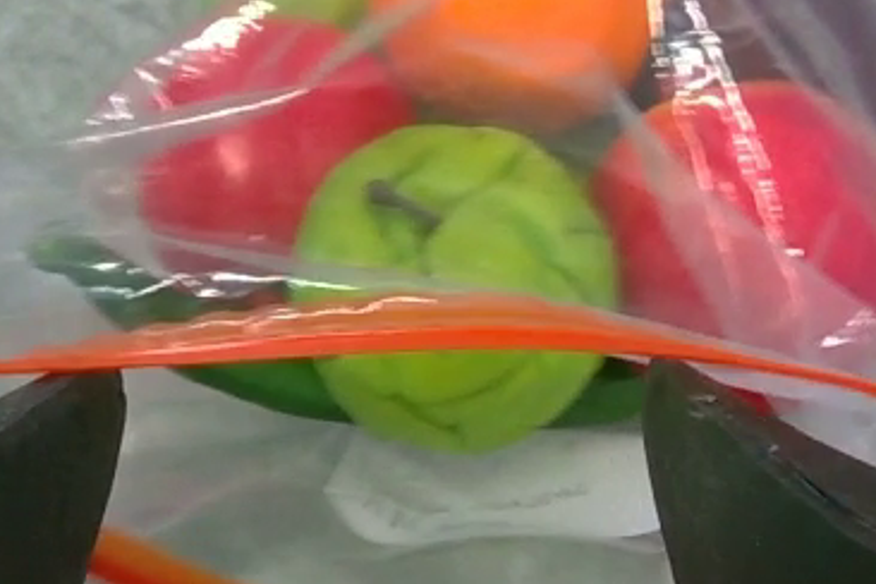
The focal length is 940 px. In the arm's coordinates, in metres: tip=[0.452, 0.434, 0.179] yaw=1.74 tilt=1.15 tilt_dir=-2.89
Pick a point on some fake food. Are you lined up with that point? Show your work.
Fake food: at (453, 233)
Spot straight below the gripper: (492, 452)
Gap right in the image: about 0.008 m, after correcting for the viewing angle (in raw pixels, the point is left of the landing spot)
Gap up in the image: about 0.033 m
Image right, in the arm's axes = (cos(yaw), sin(yaw)) = (cos(1.74), sin(1.74)) = (-0.168, 0.986)
Image up, in the arm's axes = (-sin(yaw), cos(yaw)) = (-0.986, -0.168)
Move = gap right * image right + gap up * image up = 0.008 * (-0.168, 0.986) + 0.033 * (-0.986, -0.168) = (-0.034, 0.002) m
Goal = tip + move = (0.452, 0.434) + (-0.034, 0.002) = (0.418, 0.436) m
Length of the move = sqrt((-0.034)^2 + 0.002^2) = 0.034 m
Lined up (within 0.02 m)? 0.034 >= 0.02, so no
